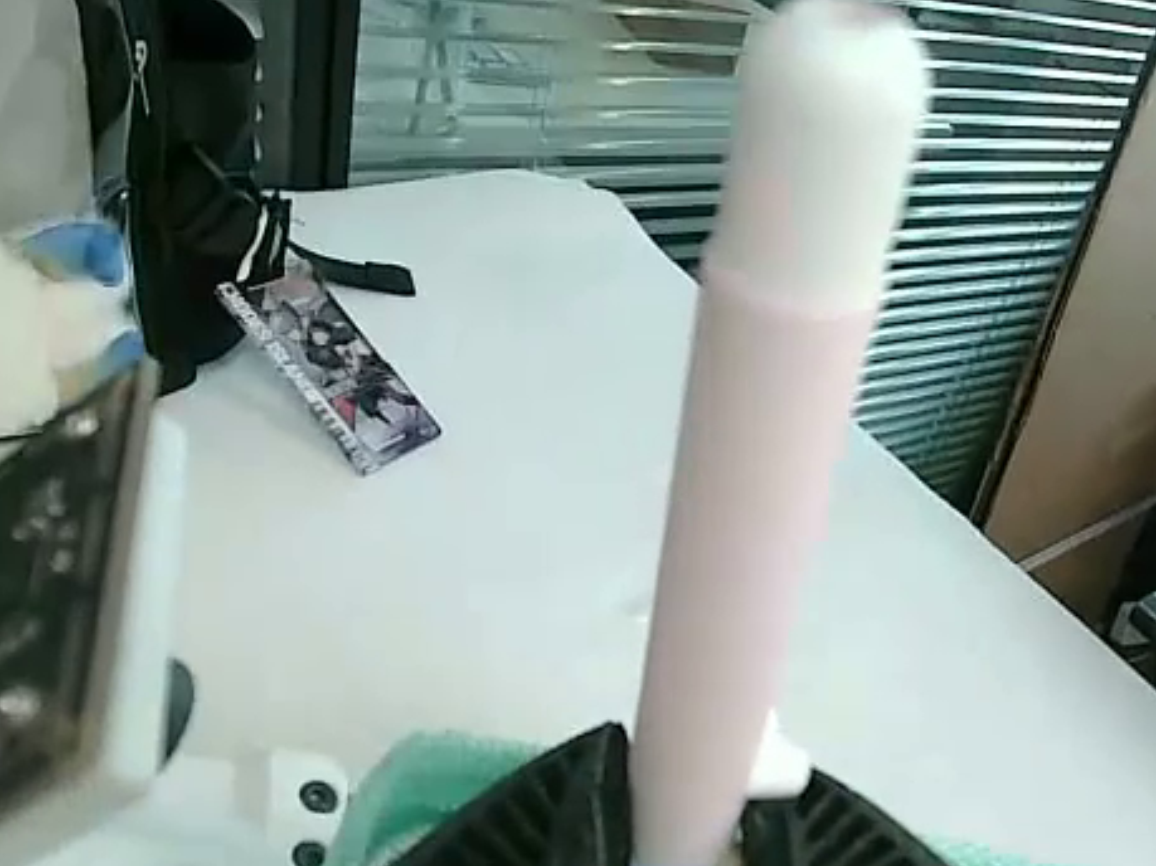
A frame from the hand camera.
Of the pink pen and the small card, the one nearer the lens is the pink pen.
